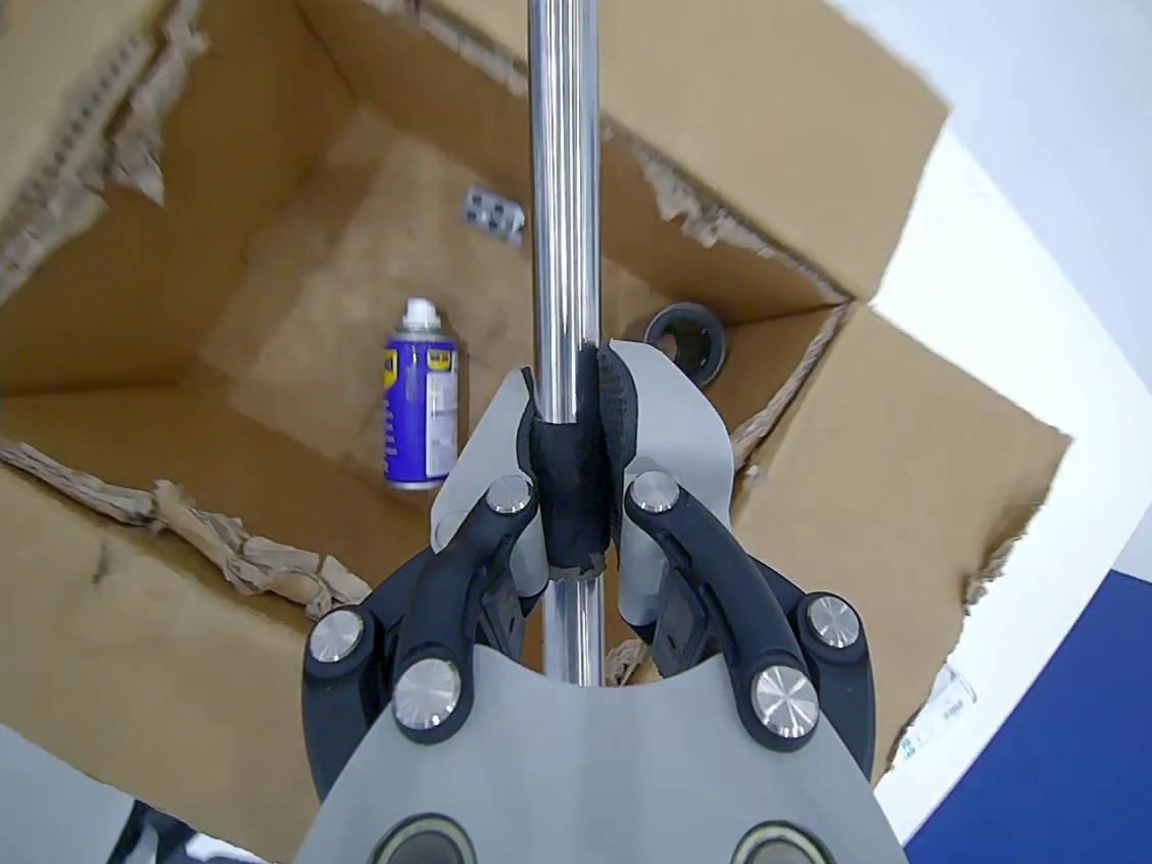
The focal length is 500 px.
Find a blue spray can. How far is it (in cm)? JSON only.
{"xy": [418, 410], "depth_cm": 29.8}
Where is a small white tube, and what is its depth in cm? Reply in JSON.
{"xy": [940, 707], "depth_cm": 36.8}
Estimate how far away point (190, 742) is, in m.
0.17
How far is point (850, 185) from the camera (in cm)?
21.5
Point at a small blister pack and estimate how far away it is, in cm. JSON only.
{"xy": [494, 214], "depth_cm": 32.9}
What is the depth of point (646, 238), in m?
0.28
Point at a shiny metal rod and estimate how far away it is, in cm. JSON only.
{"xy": [562, 146], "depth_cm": 10.6}
